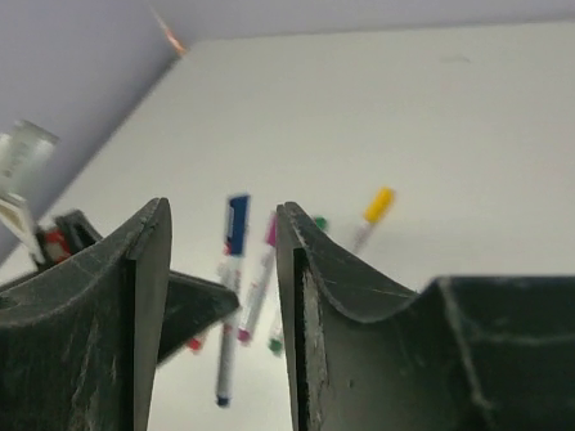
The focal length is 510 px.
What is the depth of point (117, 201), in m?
0.698
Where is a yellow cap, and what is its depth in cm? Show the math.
Pixel: (381, 203)
Edge pixels: (368, 222), (391, 189)
Size in pixels = √((391 - 368)² + (222 - 189)²) = 40 px
Physical size ≈ 4.1 cm
Depth = focal length · physical size / size in pixels = 510 · 4.1 / 40 = 52.3 cm
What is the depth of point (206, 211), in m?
0.606
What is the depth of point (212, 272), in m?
0.534
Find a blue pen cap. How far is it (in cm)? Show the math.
Pixel: (238, 203)
Edge pixels: (234, 255), (239, 196)
Size in pixels = √((239 - 234)² + (255 - 196)²) = 59 px
Physical size ≈ 3.9 cm
Depth = focal length · physical size / size in pixels = 510 · 3.9 / 59 = 33.7 cm
